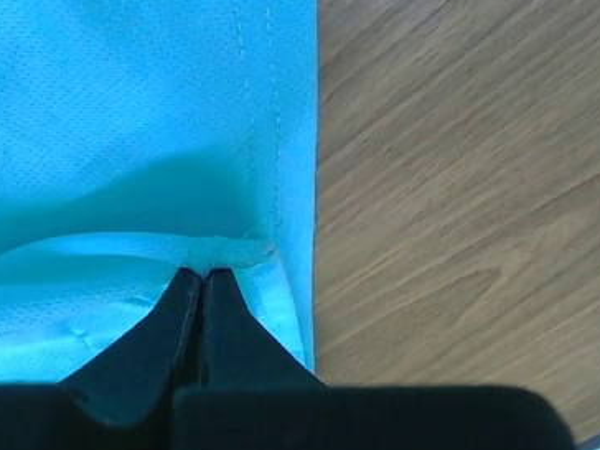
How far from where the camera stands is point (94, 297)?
0.561ft

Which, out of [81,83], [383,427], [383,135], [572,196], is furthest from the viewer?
[572,196]

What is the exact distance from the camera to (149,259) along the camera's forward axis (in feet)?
0.55

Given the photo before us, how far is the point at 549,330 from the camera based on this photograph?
0.23m

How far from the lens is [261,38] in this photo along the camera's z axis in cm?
14.2

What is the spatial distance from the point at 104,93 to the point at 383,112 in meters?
0.07

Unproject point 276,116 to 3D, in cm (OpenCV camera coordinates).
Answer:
(-0.6, -2.6, 15.5)

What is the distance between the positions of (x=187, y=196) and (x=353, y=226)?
0.05 metres

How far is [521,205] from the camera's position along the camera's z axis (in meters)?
0.19

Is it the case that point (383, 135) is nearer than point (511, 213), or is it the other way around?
point (383, 135)

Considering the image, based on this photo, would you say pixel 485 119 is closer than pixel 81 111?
No

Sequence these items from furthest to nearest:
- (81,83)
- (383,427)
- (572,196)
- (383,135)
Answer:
(572,196) > (383,135) > (81,83) > (383,427)

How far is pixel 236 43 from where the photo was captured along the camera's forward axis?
0.462ft

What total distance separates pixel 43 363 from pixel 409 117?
0.418 feet

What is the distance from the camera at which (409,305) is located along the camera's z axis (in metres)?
0.21

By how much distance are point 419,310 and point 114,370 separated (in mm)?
140

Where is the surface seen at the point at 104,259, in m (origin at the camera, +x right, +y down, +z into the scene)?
(-0.052, 0.009, 0.168)

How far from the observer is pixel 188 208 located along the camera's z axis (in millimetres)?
167

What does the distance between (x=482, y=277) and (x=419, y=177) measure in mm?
47

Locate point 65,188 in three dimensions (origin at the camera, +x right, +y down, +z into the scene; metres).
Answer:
(-0.059, -0.009, 0.157)

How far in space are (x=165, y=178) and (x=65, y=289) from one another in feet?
0.14

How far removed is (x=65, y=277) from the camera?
17.0 cm

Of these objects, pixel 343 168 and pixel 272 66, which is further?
pixel 343 168
